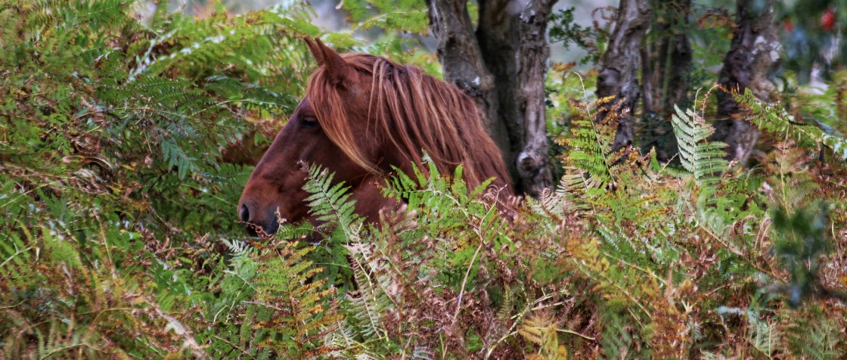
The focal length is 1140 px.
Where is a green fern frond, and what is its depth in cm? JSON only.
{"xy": [698, 147], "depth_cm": 354.6}
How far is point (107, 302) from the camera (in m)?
2.912
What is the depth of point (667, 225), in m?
3.264
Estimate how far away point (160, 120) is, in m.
5.033
